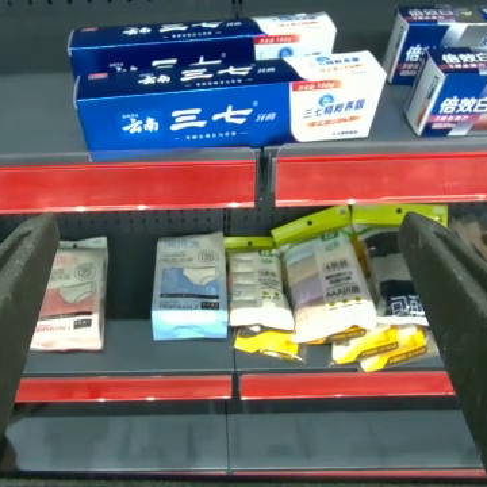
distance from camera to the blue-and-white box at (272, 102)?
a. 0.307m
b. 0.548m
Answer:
a
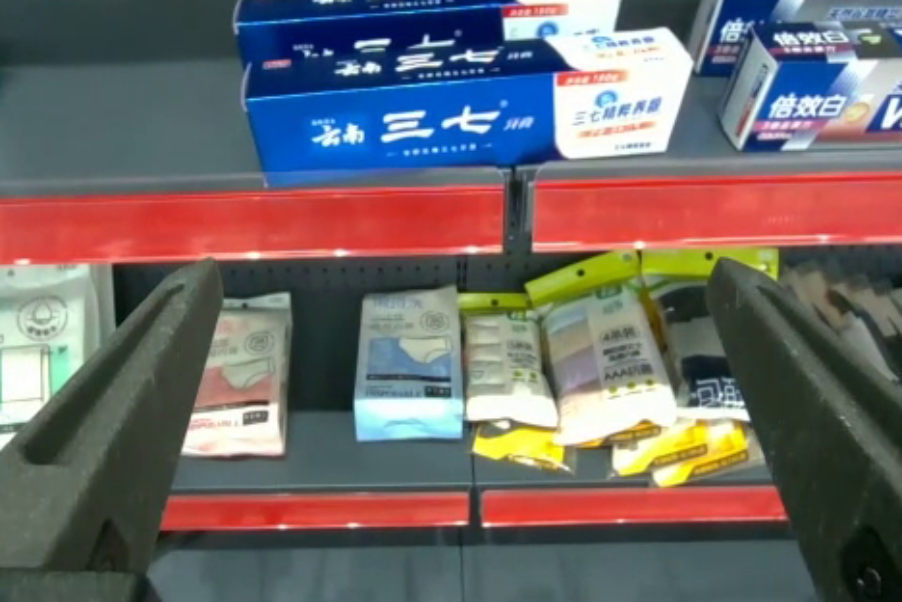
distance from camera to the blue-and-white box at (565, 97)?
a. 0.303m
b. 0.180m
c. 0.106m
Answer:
a
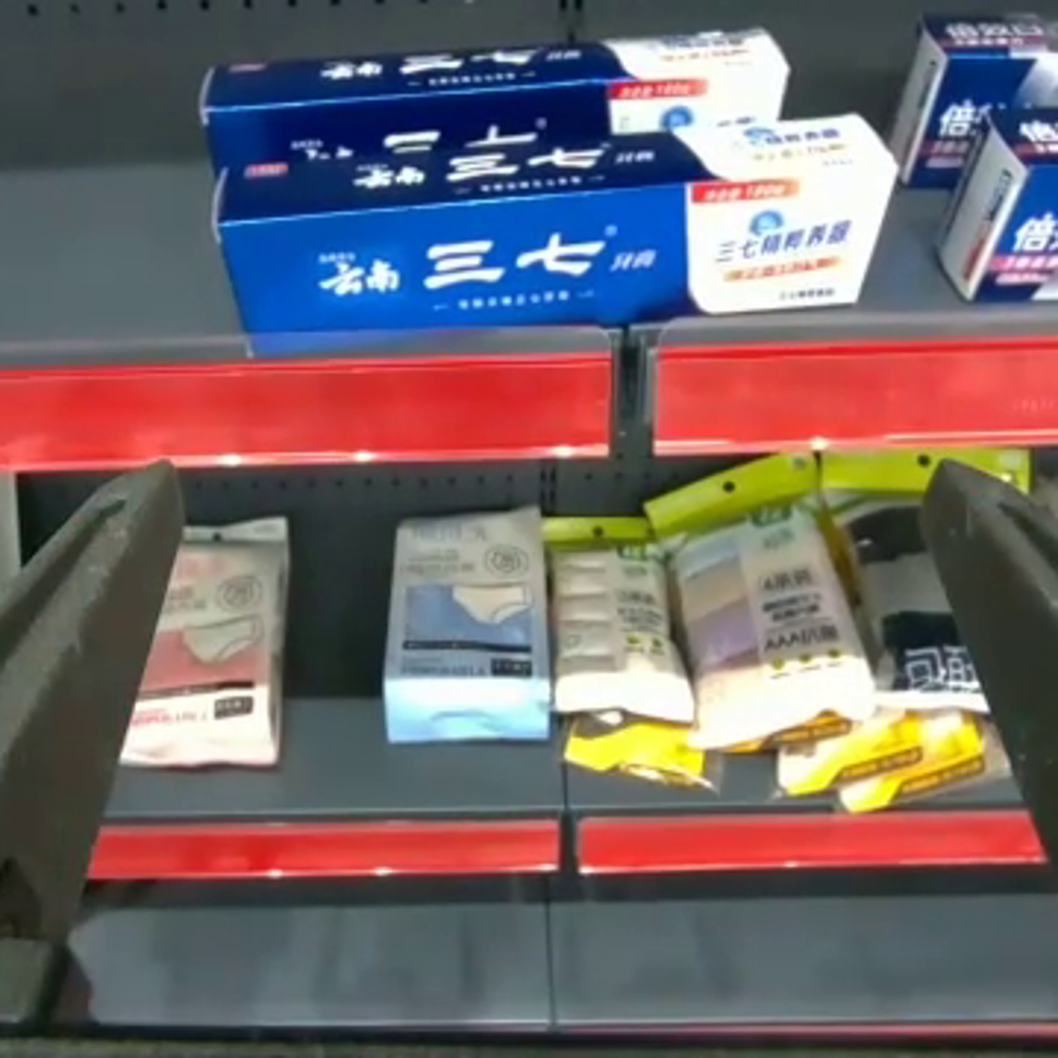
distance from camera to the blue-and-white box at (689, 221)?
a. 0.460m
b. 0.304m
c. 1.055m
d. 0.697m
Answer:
b
